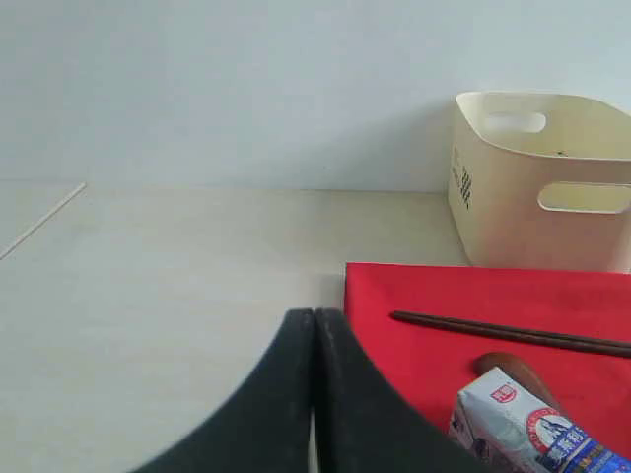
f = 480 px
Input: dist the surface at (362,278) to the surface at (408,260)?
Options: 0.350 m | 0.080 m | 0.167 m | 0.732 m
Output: 0.080 m
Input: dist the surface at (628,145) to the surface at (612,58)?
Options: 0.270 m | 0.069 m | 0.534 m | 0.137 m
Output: 0.137 m
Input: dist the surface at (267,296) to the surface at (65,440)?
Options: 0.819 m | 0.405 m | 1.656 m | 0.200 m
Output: 0.200 m
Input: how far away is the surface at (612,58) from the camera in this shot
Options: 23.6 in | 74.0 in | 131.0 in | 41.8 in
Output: 23.6 in
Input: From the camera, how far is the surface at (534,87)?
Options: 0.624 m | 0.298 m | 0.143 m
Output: 0.624 m
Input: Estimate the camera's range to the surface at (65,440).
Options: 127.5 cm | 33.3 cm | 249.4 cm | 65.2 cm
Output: 33.3 cm
